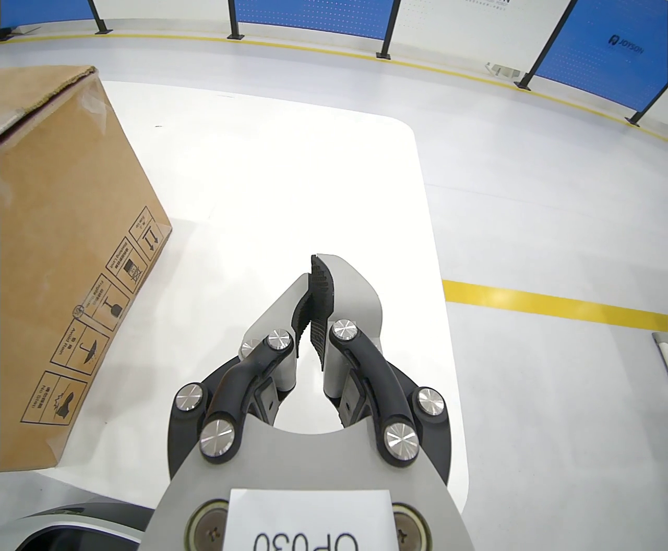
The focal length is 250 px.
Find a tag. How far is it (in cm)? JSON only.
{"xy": [310, 522], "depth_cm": 4.7}
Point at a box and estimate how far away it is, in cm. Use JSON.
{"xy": [63, 209], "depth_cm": 16.0}
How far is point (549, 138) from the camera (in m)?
1.744
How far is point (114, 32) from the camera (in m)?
2.223
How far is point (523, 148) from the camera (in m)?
1.616
